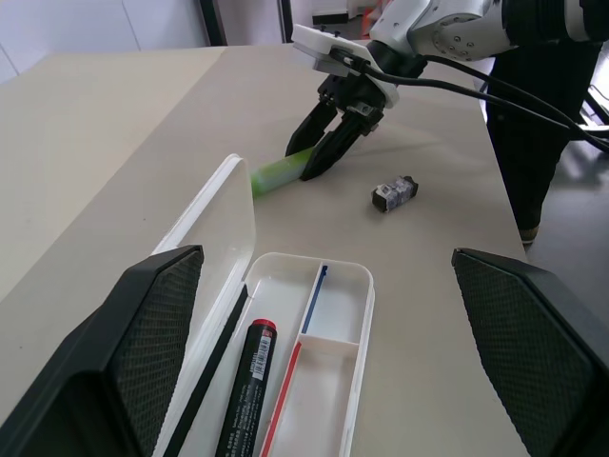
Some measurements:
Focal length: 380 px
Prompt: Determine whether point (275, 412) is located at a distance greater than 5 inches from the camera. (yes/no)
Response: Yes

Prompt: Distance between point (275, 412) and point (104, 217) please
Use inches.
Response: 10.4 inches

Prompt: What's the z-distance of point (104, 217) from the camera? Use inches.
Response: 14.3 inches

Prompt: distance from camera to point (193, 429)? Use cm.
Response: 20.6 centimetres

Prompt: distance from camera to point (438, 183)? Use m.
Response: 0.341 metres

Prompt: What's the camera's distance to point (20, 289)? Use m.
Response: 0.306 metres

